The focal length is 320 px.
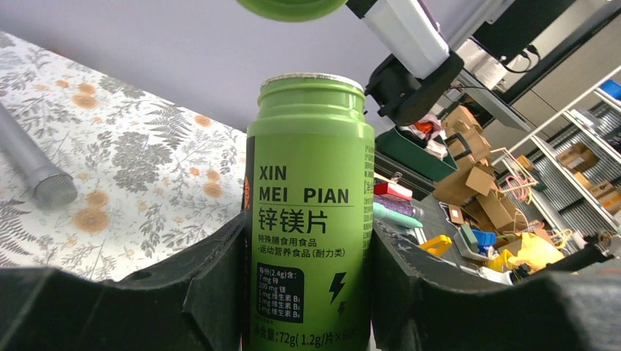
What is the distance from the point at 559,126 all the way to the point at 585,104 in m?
0.338

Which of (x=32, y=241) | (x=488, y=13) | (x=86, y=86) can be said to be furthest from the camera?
(x=488, y=13)

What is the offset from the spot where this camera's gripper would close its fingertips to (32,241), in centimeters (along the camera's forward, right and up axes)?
(27.2, -37.6, -6.6)

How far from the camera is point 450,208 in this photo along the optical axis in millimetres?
3146

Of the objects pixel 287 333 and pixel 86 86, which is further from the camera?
pixel 86 86

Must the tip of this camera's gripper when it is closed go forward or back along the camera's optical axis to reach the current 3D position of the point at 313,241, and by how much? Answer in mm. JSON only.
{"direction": "back", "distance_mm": 50}

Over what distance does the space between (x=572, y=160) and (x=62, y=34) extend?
4612 mm

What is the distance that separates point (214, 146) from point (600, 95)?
177.63 inches

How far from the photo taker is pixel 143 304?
0.169 feet

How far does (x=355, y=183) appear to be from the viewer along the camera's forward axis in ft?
0.343

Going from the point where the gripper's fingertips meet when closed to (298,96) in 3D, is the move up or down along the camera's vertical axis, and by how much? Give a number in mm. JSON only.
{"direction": "up", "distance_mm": 46}

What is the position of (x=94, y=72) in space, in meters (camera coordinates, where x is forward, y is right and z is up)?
(0.684, -0.479, 0.233)

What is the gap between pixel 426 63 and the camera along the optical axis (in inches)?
16.60

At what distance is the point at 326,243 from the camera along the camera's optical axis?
100 mm

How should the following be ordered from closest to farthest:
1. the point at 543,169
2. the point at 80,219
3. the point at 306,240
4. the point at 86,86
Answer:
the point at 306,240, the point at 80,219, the point at 86,86, the point at 543,169

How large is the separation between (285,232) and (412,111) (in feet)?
1.401

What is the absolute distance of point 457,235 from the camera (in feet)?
9.361

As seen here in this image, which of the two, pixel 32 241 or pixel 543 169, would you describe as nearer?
pixel 32 241

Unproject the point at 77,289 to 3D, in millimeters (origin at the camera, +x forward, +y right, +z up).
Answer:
(41, -31, -15)

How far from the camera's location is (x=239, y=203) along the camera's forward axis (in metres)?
0.666

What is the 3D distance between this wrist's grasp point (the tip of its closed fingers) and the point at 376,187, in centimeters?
81.5

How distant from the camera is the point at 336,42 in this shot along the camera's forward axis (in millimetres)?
739

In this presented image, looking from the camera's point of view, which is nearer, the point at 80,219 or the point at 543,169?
the point at 80,219

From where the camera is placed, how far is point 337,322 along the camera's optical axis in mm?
101

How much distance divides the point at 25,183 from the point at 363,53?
700 millimetres

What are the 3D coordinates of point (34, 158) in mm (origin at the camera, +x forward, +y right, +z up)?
(458, -408, 30)

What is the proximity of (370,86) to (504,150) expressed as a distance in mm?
4047
